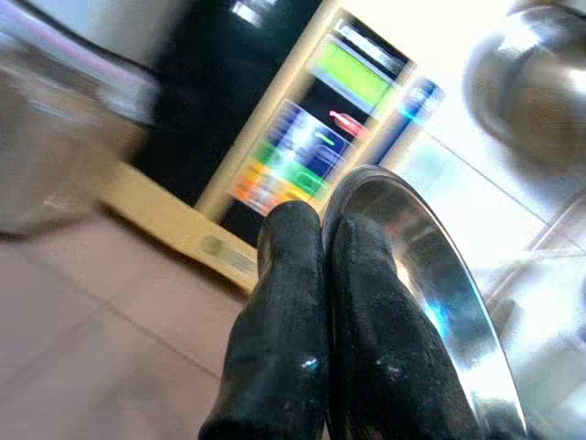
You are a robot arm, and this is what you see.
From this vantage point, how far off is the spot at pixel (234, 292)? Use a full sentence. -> The spot at pixel (234, 292) is at a depth of 0.398 meters.
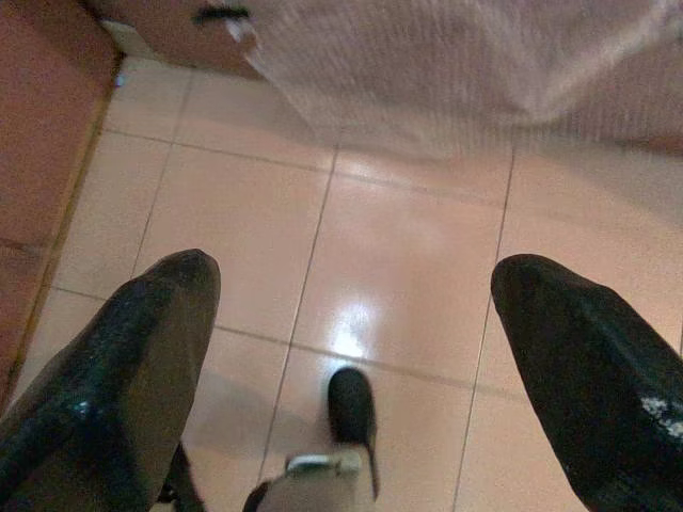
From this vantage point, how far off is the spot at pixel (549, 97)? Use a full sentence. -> The spot at pixel (549, 97) is at a depth of 0.444 meters.
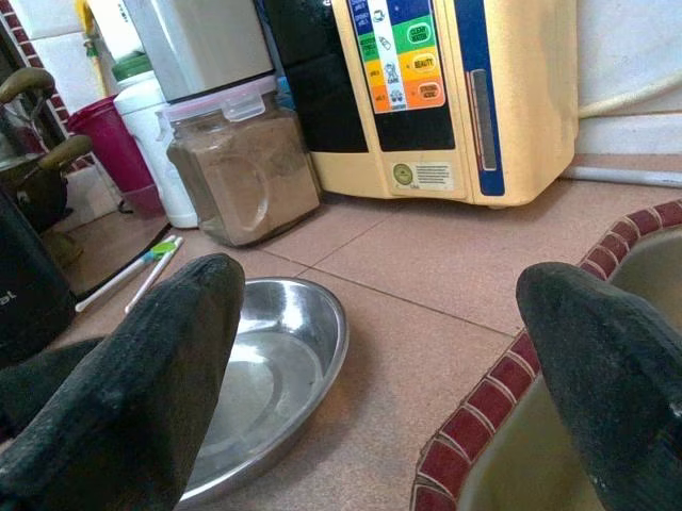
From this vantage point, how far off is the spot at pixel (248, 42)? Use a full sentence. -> The spot at pixel (248, 42) is at a depth of 0.392 meters.
